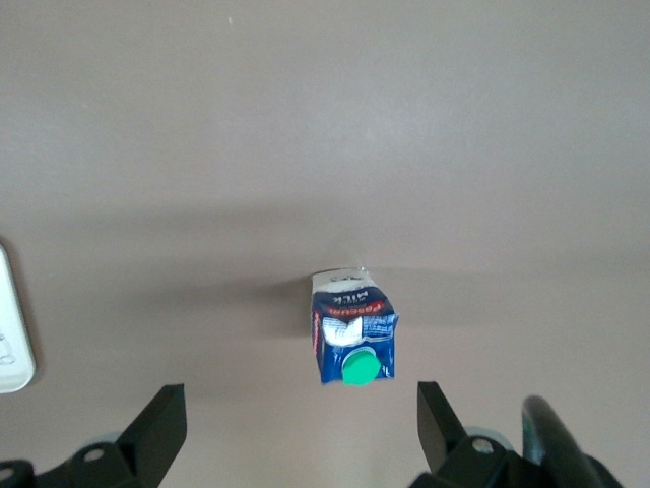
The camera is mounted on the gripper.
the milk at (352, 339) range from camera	33.1 cm
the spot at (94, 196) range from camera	49.6 cm
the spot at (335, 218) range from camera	51.3 cm
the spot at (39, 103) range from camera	47.0 cm
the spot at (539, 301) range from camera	54.8 cm
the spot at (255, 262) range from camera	52.1 cm
